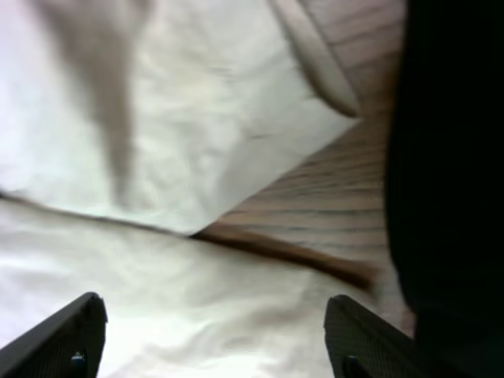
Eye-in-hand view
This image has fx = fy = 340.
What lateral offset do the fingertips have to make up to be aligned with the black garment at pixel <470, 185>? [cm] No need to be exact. Right by 9 cm.
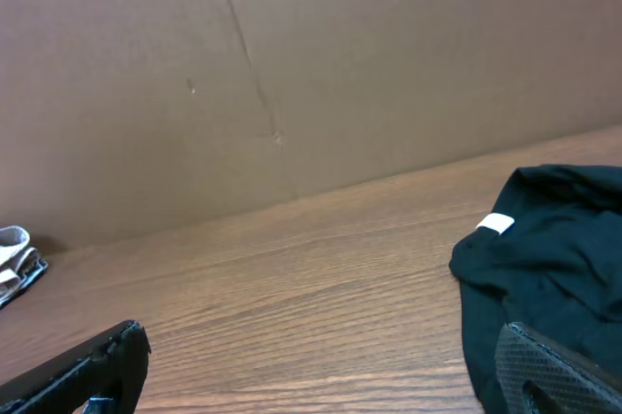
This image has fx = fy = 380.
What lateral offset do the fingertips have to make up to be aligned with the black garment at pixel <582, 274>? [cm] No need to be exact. Right by 20 cm.
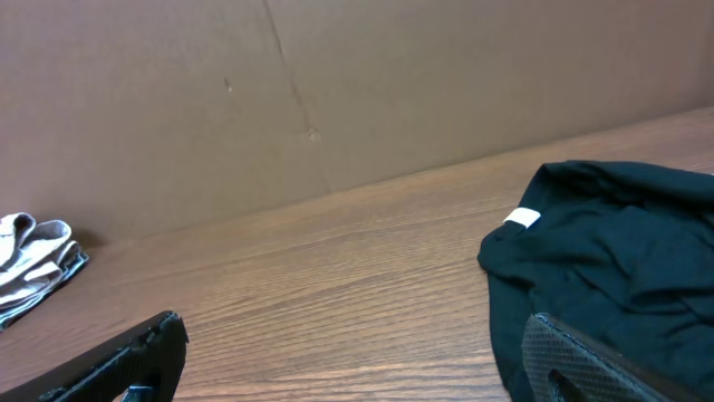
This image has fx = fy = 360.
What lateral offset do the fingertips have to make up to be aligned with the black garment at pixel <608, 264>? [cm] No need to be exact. Right by 20 cm.
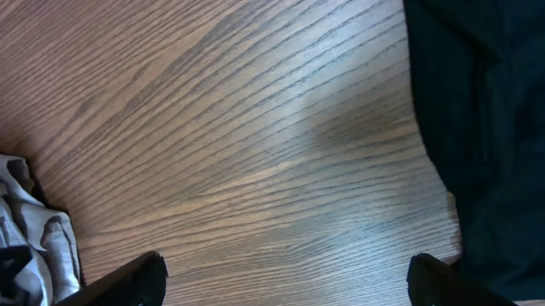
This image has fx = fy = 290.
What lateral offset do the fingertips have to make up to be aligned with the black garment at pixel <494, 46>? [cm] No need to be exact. Right by 11 cm.
